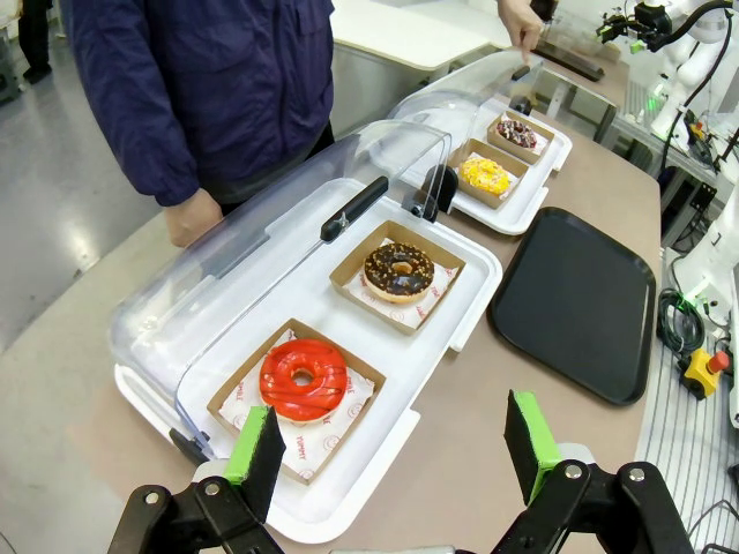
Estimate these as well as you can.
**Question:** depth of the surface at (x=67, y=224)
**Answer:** about 1.595 m

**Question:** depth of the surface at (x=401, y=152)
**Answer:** about 0.499 m

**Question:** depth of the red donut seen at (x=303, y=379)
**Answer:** about 0.434 m

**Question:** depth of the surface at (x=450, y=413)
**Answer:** about 0.459 m

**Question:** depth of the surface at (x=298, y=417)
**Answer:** about 0.406 m

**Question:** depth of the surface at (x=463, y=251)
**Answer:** about 0.595 m

